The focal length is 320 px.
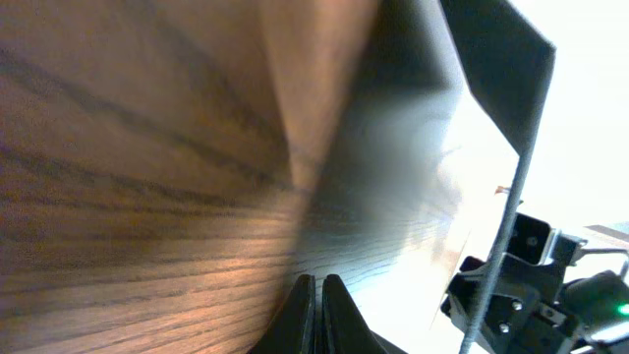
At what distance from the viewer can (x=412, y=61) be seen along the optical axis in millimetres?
191

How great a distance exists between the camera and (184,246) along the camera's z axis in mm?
97

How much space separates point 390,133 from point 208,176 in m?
0.133

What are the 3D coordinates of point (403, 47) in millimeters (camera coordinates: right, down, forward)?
(48, -71, 175)

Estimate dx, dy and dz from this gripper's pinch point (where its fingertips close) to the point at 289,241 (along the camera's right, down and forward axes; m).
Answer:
(-0.012, -0.005, 0.051)

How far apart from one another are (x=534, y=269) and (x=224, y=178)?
0.303 meters

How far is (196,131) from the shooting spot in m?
0.087

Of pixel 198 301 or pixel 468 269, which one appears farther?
pixel 468 269

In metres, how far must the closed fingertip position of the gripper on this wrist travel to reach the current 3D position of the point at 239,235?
0.037

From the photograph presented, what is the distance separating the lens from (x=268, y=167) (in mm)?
118

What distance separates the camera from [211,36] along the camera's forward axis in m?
0.082

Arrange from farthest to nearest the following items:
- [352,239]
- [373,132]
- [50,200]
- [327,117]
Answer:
[352,239], [373,132], [327,117], [50,200]

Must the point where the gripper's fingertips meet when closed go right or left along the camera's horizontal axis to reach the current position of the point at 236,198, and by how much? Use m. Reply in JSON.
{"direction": "left", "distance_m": 0.026}

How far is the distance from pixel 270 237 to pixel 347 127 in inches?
2.49

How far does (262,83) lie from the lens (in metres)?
0.101

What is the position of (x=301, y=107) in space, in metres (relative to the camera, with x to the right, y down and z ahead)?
(-0.006, -0.026, 0.121)

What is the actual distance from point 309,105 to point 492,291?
0.240 m

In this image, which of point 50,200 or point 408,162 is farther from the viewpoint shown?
point 408,162

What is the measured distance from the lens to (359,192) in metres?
0.191

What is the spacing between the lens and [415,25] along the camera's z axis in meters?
0.177

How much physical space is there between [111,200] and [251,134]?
4.5 centimetres

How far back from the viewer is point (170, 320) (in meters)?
0.102

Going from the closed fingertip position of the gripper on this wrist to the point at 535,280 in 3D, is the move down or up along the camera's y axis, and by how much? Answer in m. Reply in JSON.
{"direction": "down", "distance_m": 0.058}

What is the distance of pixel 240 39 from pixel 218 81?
1.3 cm

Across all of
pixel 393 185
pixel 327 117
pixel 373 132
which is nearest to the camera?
pixel 327 117

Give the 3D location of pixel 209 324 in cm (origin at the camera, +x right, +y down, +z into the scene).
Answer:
(-4.0, 5.6, 12.0)

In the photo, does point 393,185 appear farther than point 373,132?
Yes
